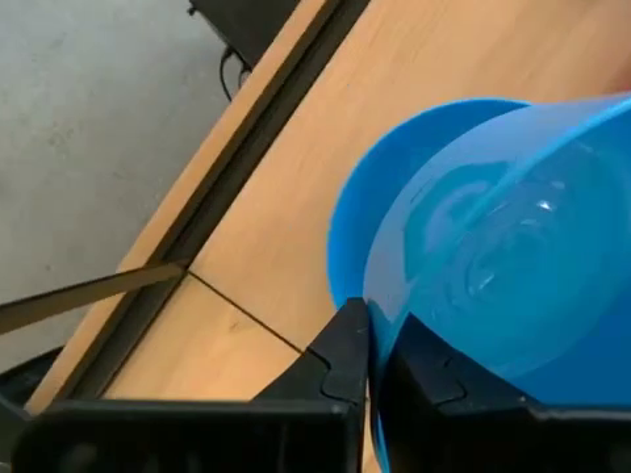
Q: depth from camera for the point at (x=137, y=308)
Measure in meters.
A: 0.247 meters
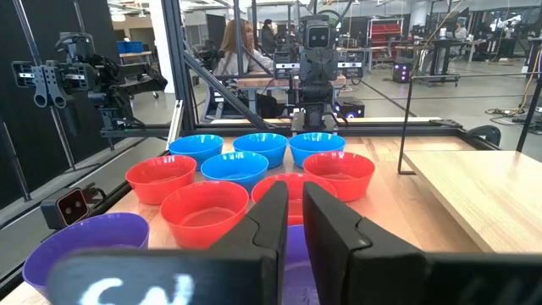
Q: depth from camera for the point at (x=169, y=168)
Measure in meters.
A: 0.566 meters
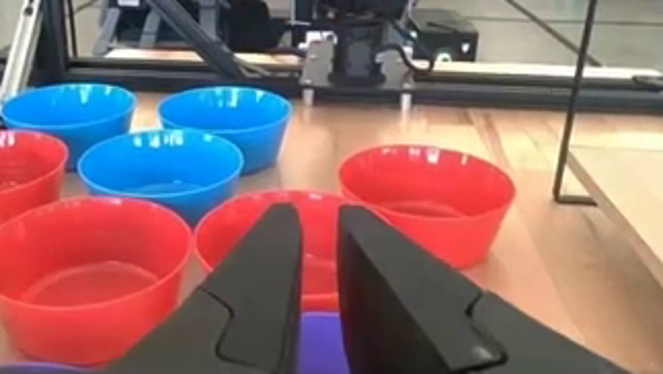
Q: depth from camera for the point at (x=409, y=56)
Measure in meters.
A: 0.753 meters
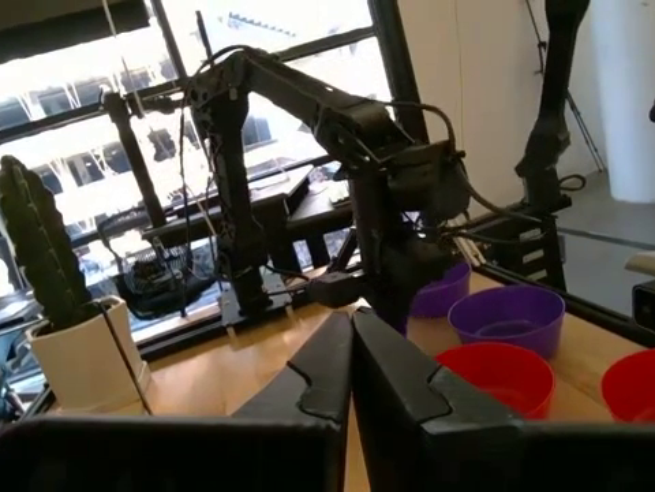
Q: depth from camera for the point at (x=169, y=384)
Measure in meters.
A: 0.640 meters
